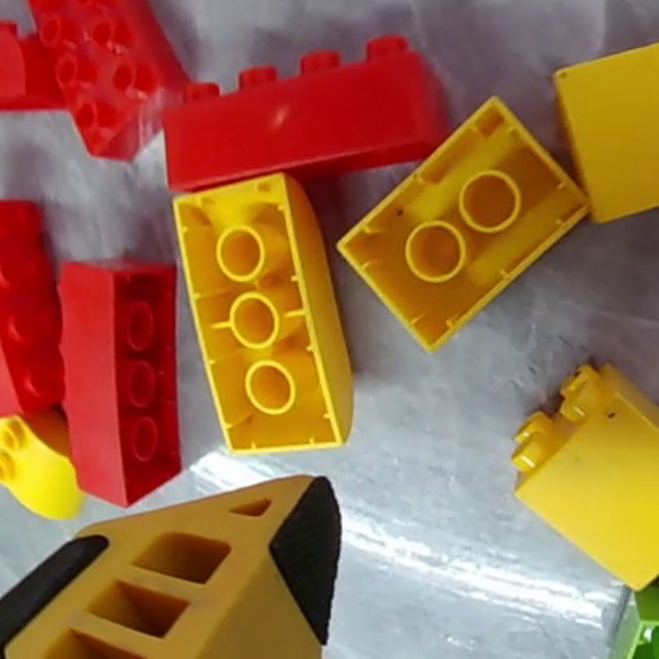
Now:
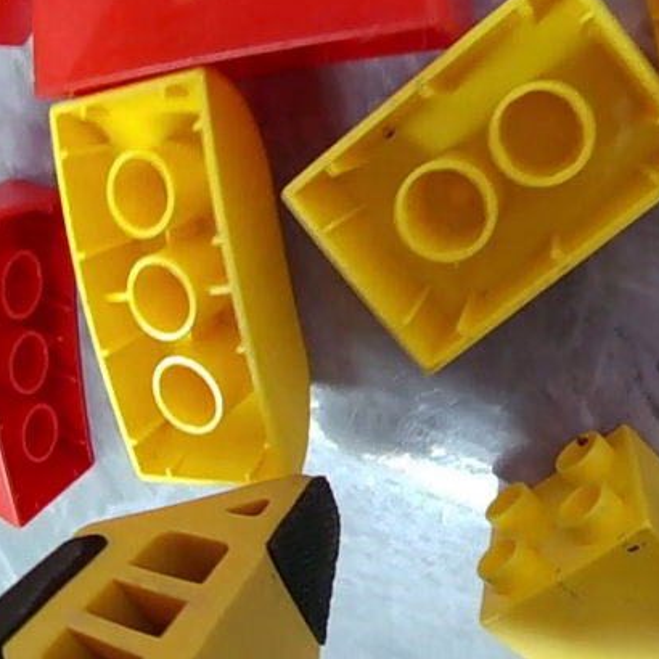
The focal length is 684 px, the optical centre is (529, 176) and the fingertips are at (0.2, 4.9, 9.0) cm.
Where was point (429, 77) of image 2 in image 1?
[421, 172]
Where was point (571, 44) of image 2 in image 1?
[506, 146]
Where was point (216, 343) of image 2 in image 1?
[291, 350]
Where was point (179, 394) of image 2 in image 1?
[264, 387]
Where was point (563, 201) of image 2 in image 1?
[506, 240]
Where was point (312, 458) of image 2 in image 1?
[355, 428]
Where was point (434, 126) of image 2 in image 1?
[426, 200]
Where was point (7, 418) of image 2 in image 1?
[124, 422]
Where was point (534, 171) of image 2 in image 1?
[487, 223]
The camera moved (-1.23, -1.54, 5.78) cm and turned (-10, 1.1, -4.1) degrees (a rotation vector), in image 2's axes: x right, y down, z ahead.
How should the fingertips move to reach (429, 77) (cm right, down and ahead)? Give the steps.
Same point in image 1: (421, 172)
Lens distortion: small
Without the rotation = (421, 172) rotated by (10, -1.1, 4.1) degrees = (410, 43)
Parallax in y = 43 - 77 = -34 px
Pixels from centre = 43 - 176 = -133 px
Depth = (focal length * move down - pixels from centre * move ahead) / parallax = (684 * (-1.54) - (-133) * 5.78) / (-34) = (-1053.36 - (-768.74)) / (-34) = -284.62 / (-34) = 8.4 cm
Right of the camera = (x - centre x) * depth / focal length = (429 - 529) * 8.4 / 684 = -1.2 cm
Down from the camera = (y - centre y) * depth / focal length = (77 - 176) * 8.4 / 684 = -1.2 cm
Offset = (right, down, depth) - fingertips = (-1.2, -1.2, 8.4) - (0.2, 4.9, 9.0) = (-1.4, -6.1, -0.6) cm
Would closing now pinch that exact spot? no
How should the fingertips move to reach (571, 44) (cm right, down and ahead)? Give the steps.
Same point in image 1: (506, 146)
Lens distortion: small
Without the rotation = (506, 146) rotated by (10, -1.1, 4.1) degrees = (499, 22)
Parallax in x = 499 - 571 = -72 px
Pixels from centre = 499 - 529 = -30 px
Depth = (focal length * move right - pixels from centre * move ahead) / parallax = (684 * (-1.23) - (-30) * 5.78) / (-72) = (-841.32 - (-173.4)) / (-72) = -667.92 / (-72) = 9.3 cm
Right of the camera = (x - centre x) * depth / focal length = (571 - 529) * 9.3 / 684 = 0.6 cm
Down from the camera = (y - centre y) * depth / focal length = (44 - 176) * 9.3 / 684 = -1.8 cm
Offset = (right, down, depth) - fingertips = (0.6, -1.8, 9.3) - (0.2, 4.9, 9.0) = (0.4, -6.7, 0.3) cm
Would closing now pinch that exact spot? no
